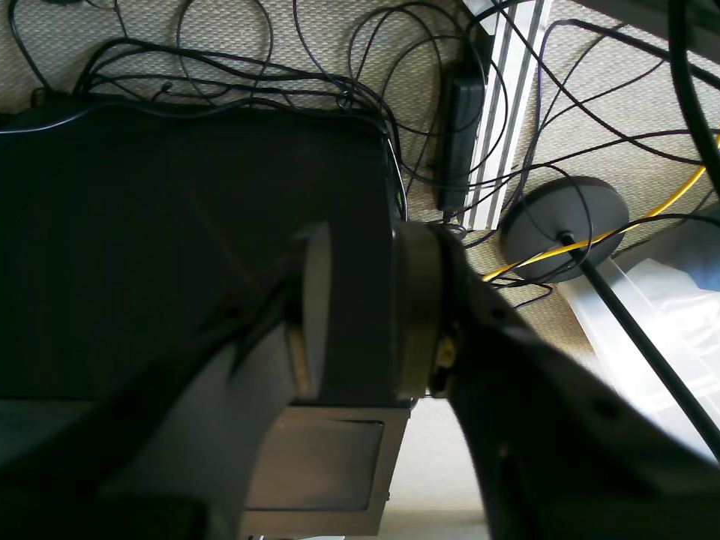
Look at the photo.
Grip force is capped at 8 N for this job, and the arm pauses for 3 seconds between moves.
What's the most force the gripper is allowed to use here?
The grip force is capped at 8 N.
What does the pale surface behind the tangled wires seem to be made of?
It seems to be covered in a coarse woven fabric.
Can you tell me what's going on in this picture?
A dark two-fingered gripper is held over a large black boxy object, with a tangle of thin wires, a round black disc and some clear plastic around it.
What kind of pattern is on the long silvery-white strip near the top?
Dark lengthwise stripes
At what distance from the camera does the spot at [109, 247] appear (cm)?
31.7
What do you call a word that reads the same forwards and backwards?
It's called a palindrome.
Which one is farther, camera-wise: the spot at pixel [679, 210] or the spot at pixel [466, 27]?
spot at pixel [679, 210]
